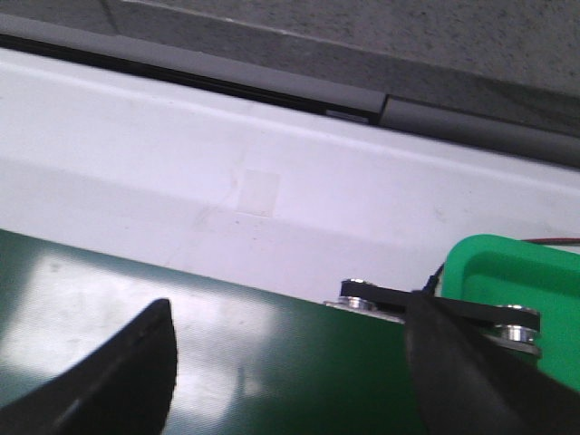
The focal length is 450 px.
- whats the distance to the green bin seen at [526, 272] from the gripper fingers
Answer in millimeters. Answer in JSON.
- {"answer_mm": 275}
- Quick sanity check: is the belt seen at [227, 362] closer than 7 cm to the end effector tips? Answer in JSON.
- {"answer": false}
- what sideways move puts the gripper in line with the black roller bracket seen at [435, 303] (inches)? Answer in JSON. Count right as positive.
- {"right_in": 1.2}
